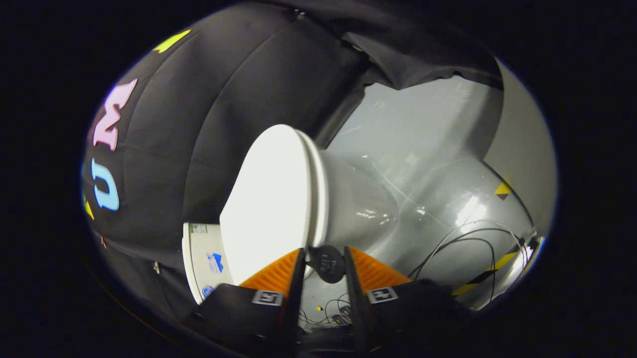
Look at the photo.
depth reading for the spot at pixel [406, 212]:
12.3 inches.
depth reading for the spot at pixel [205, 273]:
10.6 inches.
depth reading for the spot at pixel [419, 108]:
13.0 inches.
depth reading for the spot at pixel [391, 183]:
14.4 inches.
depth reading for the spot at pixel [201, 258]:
11.7 inches.
